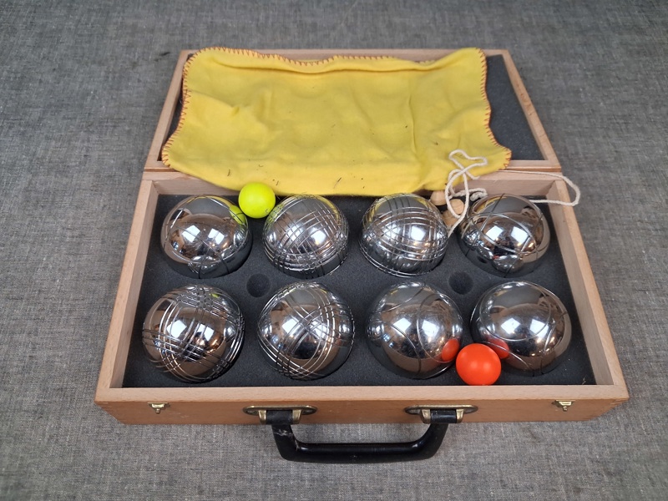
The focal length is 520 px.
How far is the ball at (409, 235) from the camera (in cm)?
43.5
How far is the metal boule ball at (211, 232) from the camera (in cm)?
43.5
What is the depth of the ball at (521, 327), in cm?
39.4
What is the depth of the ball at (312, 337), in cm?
39.1
